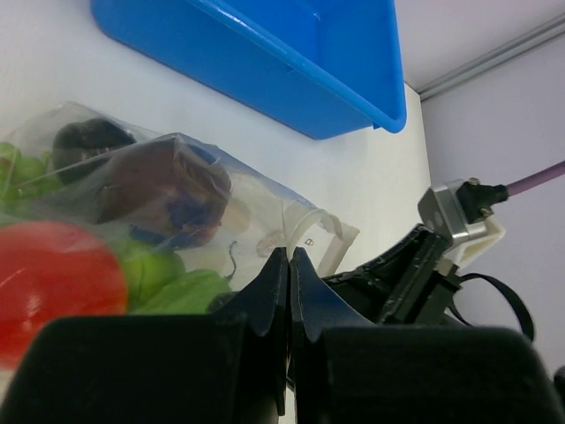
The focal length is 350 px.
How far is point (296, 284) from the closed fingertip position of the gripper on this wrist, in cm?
4.8

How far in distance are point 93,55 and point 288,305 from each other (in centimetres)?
34.5

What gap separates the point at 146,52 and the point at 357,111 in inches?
9.48

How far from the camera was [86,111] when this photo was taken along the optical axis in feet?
1.003

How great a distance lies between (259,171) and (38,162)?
23.3cm

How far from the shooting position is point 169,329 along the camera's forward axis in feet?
0.111

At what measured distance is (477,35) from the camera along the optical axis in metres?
0.701

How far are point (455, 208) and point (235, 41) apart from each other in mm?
240

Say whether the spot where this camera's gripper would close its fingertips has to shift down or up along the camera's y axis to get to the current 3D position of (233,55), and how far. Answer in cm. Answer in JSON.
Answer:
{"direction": "up", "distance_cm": 17.3}

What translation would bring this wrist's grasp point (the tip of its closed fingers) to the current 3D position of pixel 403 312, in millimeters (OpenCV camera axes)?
(53, 27, 9)

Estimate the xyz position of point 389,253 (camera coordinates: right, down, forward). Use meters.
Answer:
(0.050, 0.020, 0.169)

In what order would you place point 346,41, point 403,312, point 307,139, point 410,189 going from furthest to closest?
1. point 410,189
2. point 346,41
3. point 307,139
4. point 403,312

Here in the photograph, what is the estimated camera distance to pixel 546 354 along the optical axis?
581 mm

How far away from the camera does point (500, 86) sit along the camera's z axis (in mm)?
736

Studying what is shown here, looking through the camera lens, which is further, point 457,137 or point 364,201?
point 457,137

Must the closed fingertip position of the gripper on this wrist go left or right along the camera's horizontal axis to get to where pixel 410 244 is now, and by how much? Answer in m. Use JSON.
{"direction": "right", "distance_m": 0.059}

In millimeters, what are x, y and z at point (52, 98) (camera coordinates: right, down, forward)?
(-200, -97, 291)

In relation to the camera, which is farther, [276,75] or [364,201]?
[364,201]

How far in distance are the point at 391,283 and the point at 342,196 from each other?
0.369 meters

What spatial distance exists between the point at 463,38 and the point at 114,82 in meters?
0.695

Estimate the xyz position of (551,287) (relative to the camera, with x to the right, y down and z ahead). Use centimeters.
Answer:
(46.1, 13.1, 59.4)

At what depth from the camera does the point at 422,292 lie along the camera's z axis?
6.88 inches

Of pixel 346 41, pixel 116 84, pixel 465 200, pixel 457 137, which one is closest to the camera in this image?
pixel 465 200

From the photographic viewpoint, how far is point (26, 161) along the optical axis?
244mm

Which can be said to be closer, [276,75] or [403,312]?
[403,312]

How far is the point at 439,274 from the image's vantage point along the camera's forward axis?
17.2 centimetres

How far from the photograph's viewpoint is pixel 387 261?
0.169 metres
